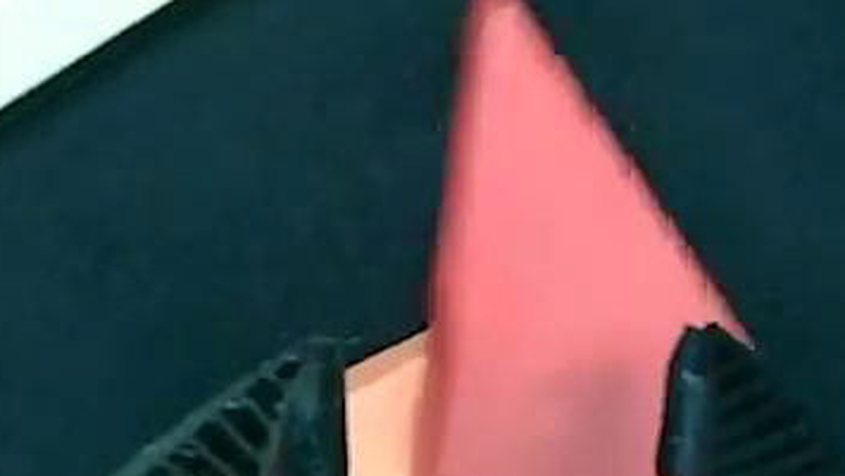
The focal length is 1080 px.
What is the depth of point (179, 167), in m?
0.145
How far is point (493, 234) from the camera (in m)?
0.146
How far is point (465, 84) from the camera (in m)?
0.141
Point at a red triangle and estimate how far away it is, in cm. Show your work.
Pixel: (570, 286)
Opposite edges: (438, 250), (701, 271)
Apparent size = √((701 - 438)² + (271 - 250)²) = 264 px
Real size ≈ 3.7 cm
Distance = focal length · real size / apparent size = 1080 · 3.7 / 264 = 15.1 cm
